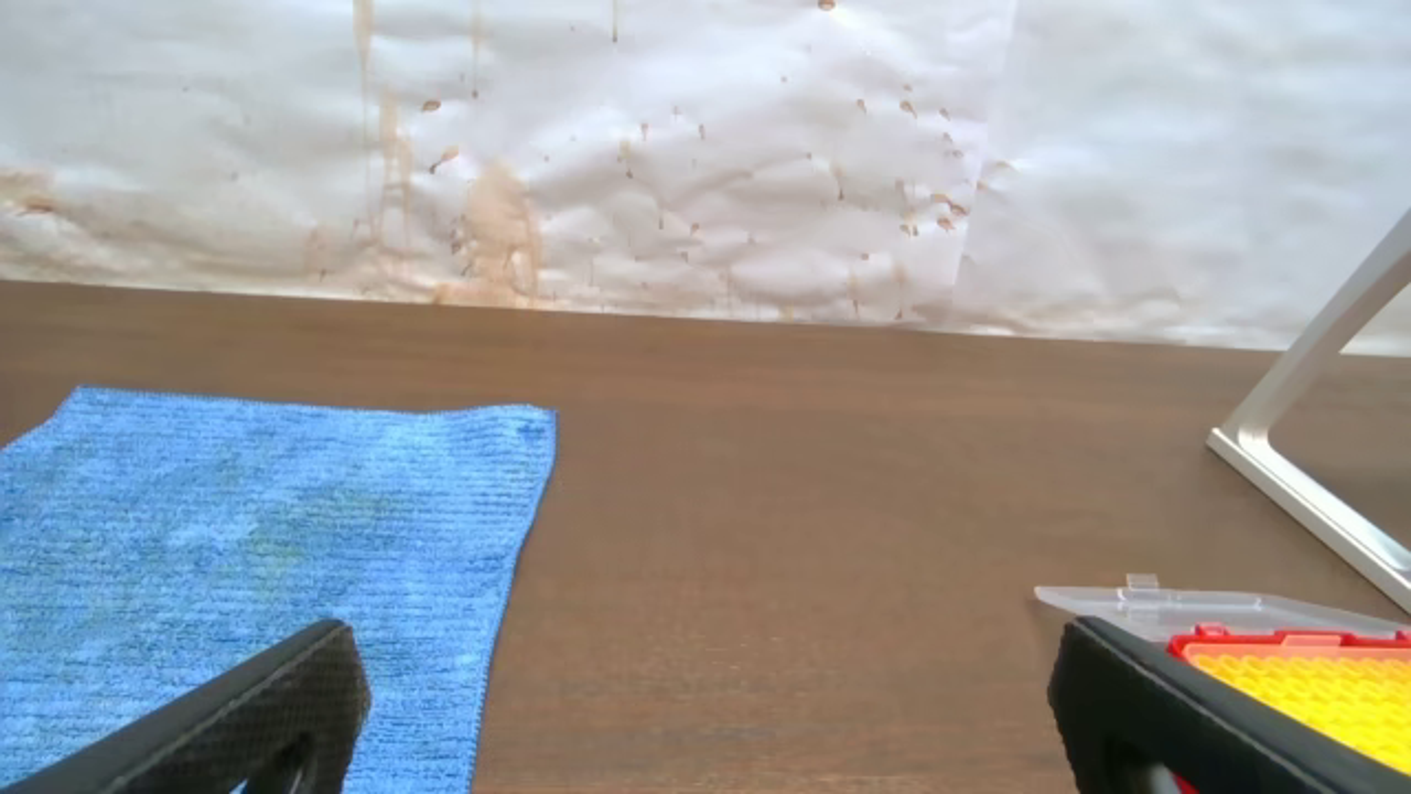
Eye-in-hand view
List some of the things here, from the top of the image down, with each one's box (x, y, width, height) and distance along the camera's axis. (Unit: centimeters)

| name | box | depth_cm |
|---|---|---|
| white metal stand | [1208, 212, 203, 401] | 47.8 |
| blue cloth | [0, 388, 556, 406] | 34.0 |
| red and yellow plastic box | [1168, 624, 243, 150] | 26.7 |

